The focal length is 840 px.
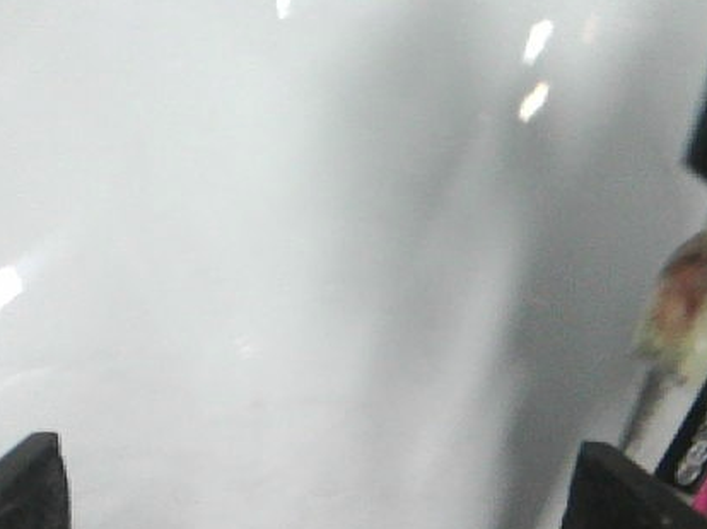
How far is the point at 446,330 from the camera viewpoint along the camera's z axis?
211mm

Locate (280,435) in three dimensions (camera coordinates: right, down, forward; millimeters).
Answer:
(-15, 36, 177)

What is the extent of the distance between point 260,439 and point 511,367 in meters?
0.079

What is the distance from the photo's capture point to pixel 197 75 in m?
0.178

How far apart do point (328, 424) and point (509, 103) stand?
107 millimetres

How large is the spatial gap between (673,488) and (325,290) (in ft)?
0.286

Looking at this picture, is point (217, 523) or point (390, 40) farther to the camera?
point (390, 40)

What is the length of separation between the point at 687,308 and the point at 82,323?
126mm

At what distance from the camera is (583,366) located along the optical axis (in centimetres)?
24.2

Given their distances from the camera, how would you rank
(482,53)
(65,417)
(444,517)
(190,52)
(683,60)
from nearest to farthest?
(65,417)
(190,52)
(444,517)
(482,53)
(683,60)

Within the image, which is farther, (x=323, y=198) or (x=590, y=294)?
(x=590, y=294)

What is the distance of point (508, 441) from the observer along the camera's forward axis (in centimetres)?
21.9

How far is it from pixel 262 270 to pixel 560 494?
0.356 feet

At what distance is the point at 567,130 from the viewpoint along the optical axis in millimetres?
252

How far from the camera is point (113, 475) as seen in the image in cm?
15.6

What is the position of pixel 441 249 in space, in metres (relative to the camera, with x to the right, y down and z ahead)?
(0.022, -0.004, 0.213)

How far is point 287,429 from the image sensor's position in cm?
17.8

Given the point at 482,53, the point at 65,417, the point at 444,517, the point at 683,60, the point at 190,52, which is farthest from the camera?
the point at 683,60

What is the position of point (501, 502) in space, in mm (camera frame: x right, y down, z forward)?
(37, 60, 215)

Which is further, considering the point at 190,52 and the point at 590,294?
the point at 590,294

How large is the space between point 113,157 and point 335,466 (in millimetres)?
81

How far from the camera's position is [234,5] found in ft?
0.608

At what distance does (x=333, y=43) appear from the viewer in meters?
0.200
